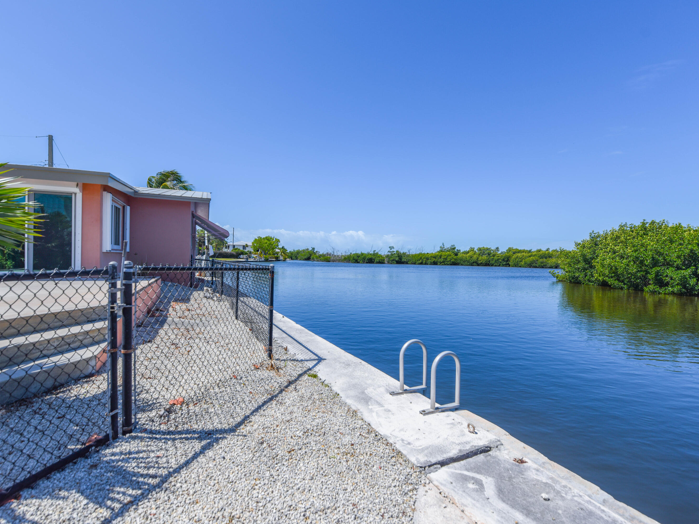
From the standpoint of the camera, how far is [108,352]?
2738 millimetres

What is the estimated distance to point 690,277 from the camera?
28430 mm

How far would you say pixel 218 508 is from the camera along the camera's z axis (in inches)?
89.4

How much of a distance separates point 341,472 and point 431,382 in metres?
1.56

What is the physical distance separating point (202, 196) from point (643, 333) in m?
16.9

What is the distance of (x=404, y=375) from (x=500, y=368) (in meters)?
2.97

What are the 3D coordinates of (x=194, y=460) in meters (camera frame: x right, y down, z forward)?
(-1.26, 1.61, 2.77)

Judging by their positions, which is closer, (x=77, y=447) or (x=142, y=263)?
(x=77, y=447)

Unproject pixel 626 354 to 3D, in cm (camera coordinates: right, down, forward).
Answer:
(762, 256, 998)

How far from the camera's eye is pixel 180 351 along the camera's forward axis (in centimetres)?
544

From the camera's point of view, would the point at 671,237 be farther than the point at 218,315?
Yes

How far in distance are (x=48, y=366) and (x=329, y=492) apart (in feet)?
11.0

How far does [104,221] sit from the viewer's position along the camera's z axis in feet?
30.4

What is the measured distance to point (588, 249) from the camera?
41.2 metres

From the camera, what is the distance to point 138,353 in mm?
5076

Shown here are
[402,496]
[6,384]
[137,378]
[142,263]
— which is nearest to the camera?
[402,496]

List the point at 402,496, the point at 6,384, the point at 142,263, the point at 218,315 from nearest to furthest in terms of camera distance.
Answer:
the point at 402,496 → the point at 6,384 → the point at 218,315 → the point at 142,263

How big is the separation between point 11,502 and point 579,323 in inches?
666

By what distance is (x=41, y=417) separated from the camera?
3.14m

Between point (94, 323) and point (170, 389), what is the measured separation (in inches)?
65.2

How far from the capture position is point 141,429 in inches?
124

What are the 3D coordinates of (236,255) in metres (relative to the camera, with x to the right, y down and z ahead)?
(-23.95, -1.30, 72.39)

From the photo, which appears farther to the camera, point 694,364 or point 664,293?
point 664,293
